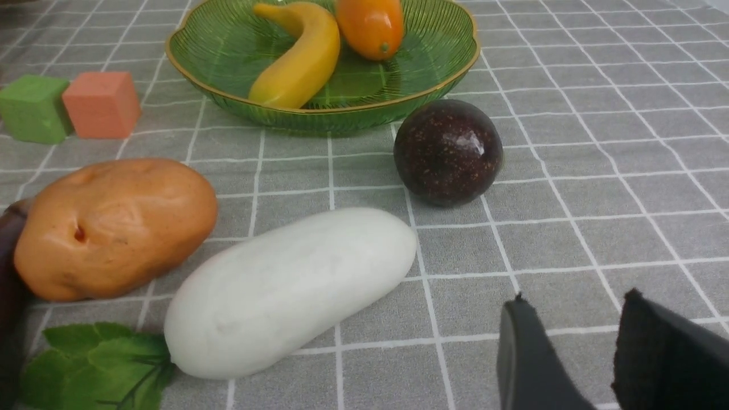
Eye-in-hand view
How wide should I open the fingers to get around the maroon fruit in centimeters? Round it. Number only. 6
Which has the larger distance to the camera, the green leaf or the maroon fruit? maroon fruit
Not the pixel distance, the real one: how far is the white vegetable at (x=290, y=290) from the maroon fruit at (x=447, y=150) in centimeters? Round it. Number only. 13
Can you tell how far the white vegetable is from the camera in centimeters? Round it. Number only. 22
